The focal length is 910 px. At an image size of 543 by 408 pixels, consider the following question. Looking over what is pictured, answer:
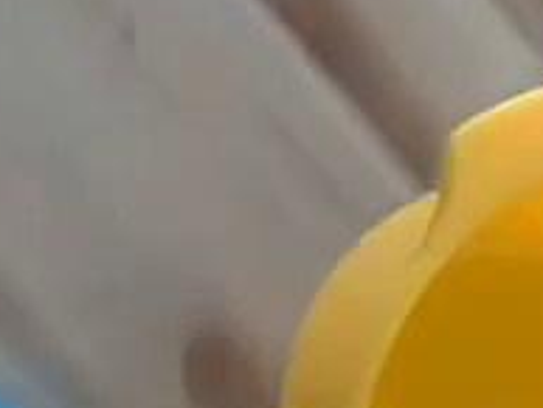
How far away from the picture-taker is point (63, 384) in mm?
208

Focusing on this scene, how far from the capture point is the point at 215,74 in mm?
222

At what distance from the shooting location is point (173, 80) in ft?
0.73

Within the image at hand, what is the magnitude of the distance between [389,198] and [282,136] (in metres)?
0.03

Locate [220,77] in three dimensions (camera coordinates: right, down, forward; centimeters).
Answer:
(-1.2, -3.0, 22.2)

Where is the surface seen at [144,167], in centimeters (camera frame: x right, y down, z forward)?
(-3.0, -0.8, 21.7)

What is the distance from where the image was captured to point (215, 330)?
213 millimetres

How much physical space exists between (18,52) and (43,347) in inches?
2.76

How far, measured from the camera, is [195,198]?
0.713 ft

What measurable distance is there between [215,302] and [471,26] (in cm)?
9.2

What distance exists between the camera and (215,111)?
221mm

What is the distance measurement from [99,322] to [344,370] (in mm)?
121

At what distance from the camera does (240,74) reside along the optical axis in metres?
0.22

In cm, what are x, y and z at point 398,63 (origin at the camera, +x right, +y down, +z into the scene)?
(3.0, -3.3, 22.7)

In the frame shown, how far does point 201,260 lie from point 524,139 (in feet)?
0.39

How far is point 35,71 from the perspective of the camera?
0.717ft

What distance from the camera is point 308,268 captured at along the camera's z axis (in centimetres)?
21.7

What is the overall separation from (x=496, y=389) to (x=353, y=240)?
0.09 m
